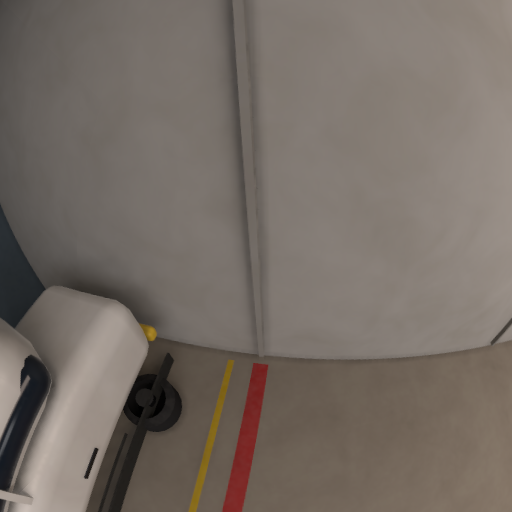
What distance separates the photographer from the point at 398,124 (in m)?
0.53

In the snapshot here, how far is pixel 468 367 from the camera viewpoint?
3.446 feet

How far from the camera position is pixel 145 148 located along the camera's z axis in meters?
0.71

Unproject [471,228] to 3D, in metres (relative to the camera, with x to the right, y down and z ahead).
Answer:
(0.921, -0.118, 0.659)

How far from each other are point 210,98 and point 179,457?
5.468 ft

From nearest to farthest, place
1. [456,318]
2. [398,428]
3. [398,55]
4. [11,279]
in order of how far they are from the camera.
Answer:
[398,55] < [398,428] < [456,318] < [11,279]

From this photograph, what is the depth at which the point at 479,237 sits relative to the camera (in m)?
0.67

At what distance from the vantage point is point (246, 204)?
2.627ft

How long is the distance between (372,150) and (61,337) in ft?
4.65

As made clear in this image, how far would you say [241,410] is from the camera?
3.694 ft

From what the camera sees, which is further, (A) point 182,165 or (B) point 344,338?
(B) point 344,338

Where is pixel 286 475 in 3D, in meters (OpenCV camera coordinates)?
(0.159, 1.147, 0.789)

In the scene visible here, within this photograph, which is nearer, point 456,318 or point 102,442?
point 102,442

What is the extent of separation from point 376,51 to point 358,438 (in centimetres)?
172.1

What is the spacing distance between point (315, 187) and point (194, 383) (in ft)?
4.34

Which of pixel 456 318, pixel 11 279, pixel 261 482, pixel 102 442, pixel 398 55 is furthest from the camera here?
pixel 11 279

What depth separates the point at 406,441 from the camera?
2.646 ft

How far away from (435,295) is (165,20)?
1.63 metres

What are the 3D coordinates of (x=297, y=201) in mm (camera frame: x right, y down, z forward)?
(143, -188, 762)

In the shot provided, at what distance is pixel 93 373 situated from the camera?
66.2 centimetres

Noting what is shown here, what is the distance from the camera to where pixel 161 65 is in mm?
518

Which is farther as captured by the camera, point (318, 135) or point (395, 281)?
point (395, 281)

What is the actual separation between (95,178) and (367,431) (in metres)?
1.94
